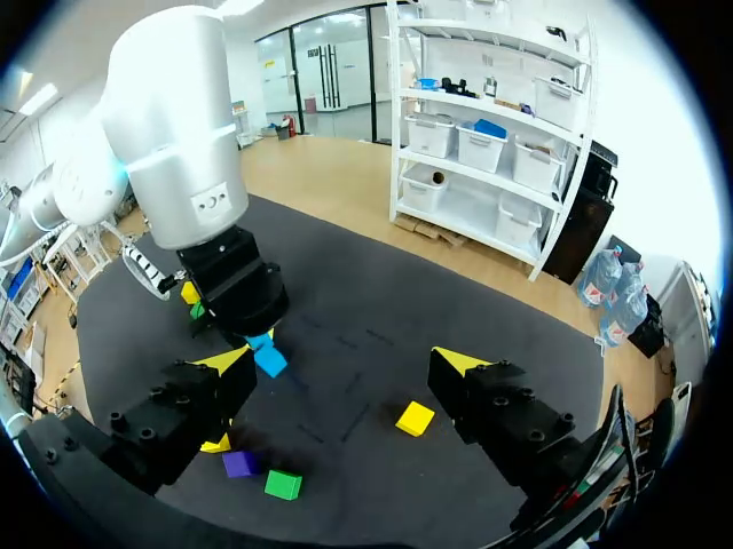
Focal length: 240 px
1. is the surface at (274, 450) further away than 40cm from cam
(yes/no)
No
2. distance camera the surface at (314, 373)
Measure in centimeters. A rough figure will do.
29cm
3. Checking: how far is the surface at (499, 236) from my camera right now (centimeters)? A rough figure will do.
124cm
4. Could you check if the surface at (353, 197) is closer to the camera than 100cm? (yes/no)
No
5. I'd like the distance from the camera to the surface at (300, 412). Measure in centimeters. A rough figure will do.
25cm
